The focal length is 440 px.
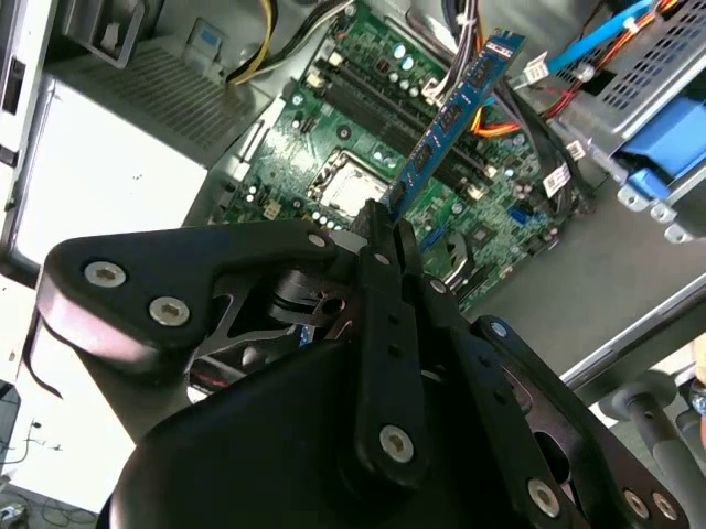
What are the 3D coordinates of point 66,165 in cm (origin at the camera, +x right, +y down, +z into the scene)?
(-14.4, -4.8, 21.9)

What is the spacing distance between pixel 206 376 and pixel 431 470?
0.247 metres

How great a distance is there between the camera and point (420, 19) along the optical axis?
0.308 m

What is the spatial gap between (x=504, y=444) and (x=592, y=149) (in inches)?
8.05

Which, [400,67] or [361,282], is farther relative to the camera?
[400,67]

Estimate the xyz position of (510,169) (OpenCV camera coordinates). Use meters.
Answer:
(0.124, -0.072, 0.341)

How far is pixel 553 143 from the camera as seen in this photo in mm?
274

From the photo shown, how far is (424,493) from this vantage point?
0.068m

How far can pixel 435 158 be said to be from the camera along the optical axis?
151mm

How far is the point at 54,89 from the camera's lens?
198 millimetres

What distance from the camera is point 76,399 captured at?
0.244 feet

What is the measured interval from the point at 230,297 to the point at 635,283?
0.279 m

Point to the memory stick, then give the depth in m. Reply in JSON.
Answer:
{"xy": [458, 105], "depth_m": 0.148}

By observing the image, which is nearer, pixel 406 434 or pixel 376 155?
pixel 406 434

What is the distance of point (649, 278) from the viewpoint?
0.272 metres

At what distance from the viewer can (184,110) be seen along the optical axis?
9.72 inches

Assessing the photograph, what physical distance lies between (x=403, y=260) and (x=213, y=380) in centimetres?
19.9

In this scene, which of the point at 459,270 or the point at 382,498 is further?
the point at 459,270
